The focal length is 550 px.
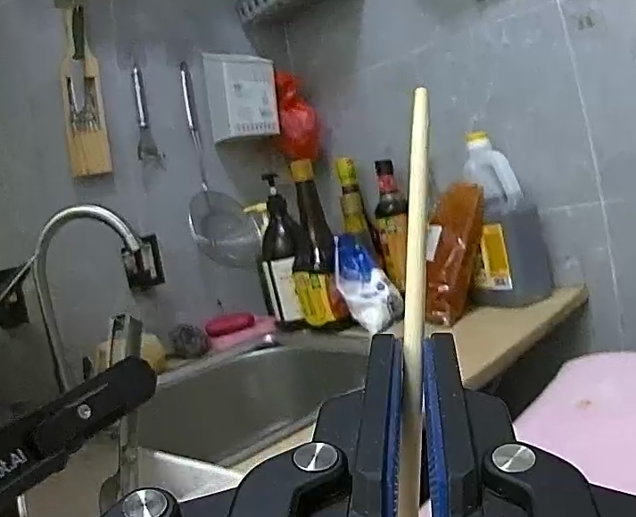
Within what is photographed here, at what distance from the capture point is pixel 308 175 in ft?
2.76

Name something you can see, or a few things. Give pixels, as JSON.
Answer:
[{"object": "wooden chopstick", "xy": [417, 219]}]

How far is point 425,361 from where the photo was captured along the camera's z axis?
11.8 centimetres

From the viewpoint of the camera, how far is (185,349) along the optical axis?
0.86m

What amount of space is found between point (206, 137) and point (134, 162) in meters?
0.15

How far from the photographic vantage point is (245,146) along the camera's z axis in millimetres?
1017

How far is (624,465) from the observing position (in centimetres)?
28.6

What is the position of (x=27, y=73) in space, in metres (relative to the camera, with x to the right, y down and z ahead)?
(-0.470, -0.273, 0.747)

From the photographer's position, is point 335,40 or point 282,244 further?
point 335,40

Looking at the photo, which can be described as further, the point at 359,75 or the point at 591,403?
the point at 359,75

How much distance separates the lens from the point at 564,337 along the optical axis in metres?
0.78

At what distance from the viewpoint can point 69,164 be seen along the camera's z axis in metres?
0.80

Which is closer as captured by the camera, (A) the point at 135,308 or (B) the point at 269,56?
(A) the point at 135,308

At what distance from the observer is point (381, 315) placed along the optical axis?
0.79 meters

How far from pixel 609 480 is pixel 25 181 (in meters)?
0.81

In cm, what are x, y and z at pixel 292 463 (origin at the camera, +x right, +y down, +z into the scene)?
(-0.5, 3.3, 8.4)

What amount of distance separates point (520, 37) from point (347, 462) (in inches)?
30.75

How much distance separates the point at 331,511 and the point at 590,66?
2.449 ft
